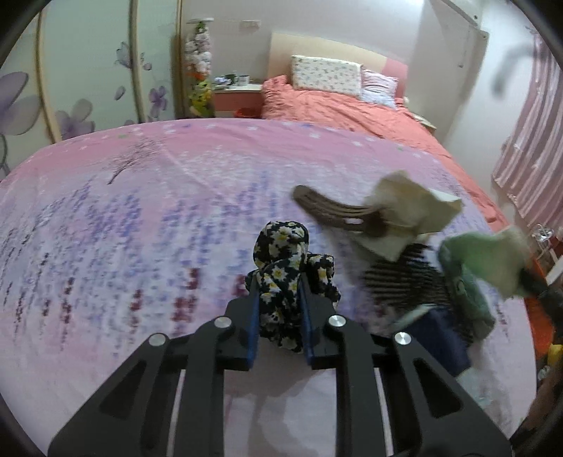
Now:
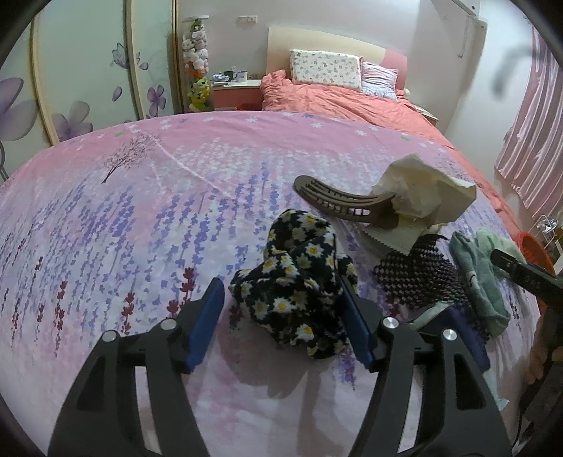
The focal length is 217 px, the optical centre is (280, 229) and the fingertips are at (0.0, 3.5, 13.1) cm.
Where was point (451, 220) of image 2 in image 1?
[438, 230]
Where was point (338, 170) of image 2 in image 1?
[333, 181]
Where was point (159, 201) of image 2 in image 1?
[165, 205]
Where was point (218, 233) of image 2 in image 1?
[221, 237]
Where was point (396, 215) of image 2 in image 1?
[385, 225]
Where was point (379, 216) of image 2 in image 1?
[369, 225]
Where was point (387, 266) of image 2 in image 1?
[377, 271]
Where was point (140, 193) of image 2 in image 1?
[146, 196]
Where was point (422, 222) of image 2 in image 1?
[409, 231]
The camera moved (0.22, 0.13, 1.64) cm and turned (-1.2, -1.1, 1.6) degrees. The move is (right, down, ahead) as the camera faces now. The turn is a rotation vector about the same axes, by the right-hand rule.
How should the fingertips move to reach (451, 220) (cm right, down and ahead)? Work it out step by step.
Match in image 1: (438, 230)
Lens distortion: too large to triangulate
Depth by eye ≈ 13.6 cm
Right of the camera ≈ 14.0 cm
Down from the camera ≈ -0.7 cm
Offset = (right, down, depth) − fingertips = (14.0, -0.7, 13.6) − (0.0, 3.5, 13.1) = (14.0, -4.2, 0.5) cm
Would closing now pinch that exact spot? no
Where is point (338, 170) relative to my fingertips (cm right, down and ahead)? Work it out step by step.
Match in image 1: (333, 181)
Lens distortion: small
Corrected for the turn = (333, 181) rotated by (1.2, 1.1, -1.6) degrees = (336, 174)
Disparity in y = 174 − 170 = 4 px, too small to triangulate
Depth by eye ≈ 24.1 cm
Right of the camera ≈ 6.8 cm
Down from the camera ≈ -6.9 cm
Offset = (right, down, depth) − fingertips = (6.8, -6.9, 24.1) − (0.0, 3.5, 13.1) = (6.8, -10.4, 11.0) cm
Would closing now pinch that exact spot? no
